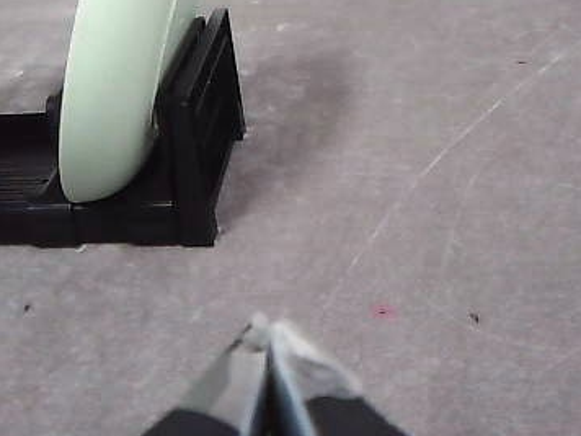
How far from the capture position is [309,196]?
1.298ft

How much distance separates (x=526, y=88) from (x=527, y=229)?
0.496 ft

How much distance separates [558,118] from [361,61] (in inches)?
6.09

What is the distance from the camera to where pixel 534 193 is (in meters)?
0.378

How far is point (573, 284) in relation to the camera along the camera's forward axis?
0.320m

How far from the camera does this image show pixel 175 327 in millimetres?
323

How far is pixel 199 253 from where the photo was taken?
0.364 m

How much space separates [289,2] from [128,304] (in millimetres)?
395

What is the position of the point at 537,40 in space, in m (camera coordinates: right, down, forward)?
(0.177, -0.128, 0.532)

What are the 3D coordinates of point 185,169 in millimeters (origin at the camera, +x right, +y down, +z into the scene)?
(-50, -23, 345)

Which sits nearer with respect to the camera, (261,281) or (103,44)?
(103,44)

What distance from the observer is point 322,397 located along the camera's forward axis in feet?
0.328

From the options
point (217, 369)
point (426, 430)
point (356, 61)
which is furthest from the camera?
point (356, 61)

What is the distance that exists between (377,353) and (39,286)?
167 millimetres

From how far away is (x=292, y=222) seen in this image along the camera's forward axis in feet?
1.243

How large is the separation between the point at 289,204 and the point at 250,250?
0.042 meters

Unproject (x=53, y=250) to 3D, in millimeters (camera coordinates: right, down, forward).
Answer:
(-123, 17, 378)

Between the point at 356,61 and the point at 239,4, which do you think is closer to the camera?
the point at 356,61

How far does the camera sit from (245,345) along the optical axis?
0.118 meters

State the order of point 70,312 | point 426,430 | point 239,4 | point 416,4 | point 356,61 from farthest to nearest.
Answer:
point 239,4, point 416,4, point 356,61, point 70,312, point 426,430

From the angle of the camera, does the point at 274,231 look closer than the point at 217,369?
No

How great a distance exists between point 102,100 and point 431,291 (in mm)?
162

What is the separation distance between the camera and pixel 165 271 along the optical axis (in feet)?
1.166
